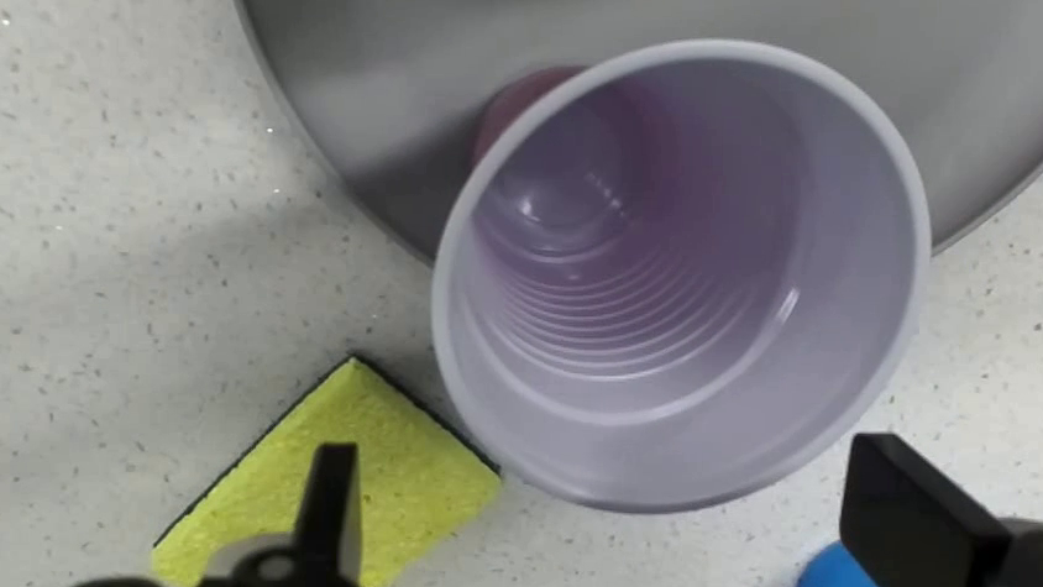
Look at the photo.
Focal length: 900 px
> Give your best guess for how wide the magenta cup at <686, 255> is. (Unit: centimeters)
9.0
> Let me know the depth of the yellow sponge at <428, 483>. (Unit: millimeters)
305
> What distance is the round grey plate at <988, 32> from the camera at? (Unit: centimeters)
25.9
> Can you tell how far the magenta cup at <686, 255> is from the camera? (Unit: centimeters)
24.9
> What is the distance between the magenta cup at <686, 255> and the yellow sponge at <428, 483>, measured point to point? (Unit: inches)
4.5
